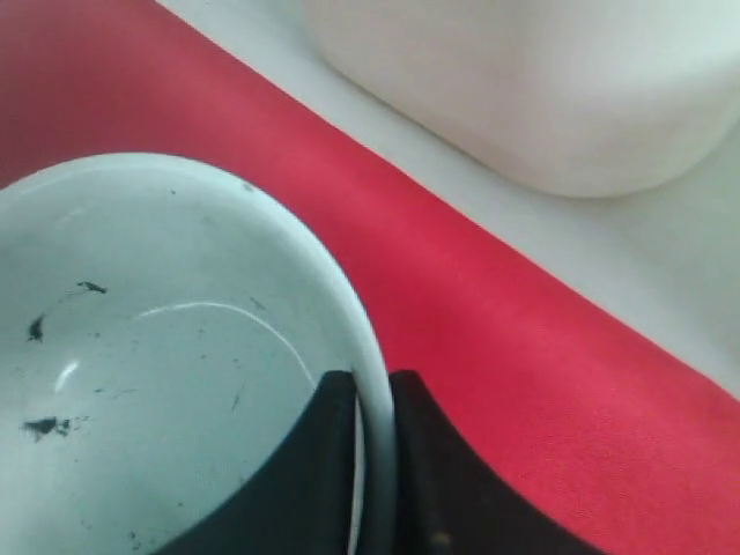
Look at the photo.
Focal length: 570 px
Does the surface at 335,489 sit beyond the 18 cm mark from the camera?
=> No.
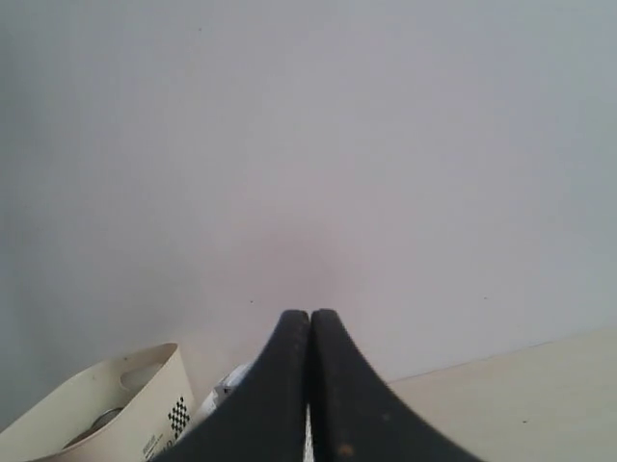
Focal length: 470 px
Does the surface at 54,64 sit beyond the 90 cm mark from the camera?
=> No.
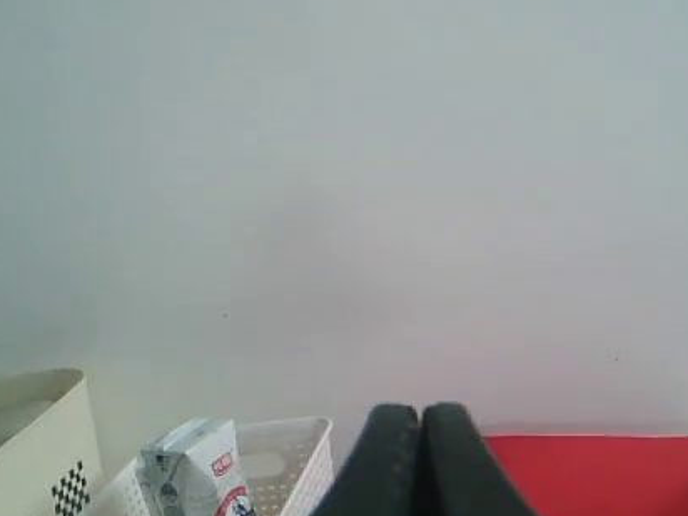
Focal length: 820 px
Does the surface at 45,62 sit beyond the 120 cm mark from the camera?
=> No.
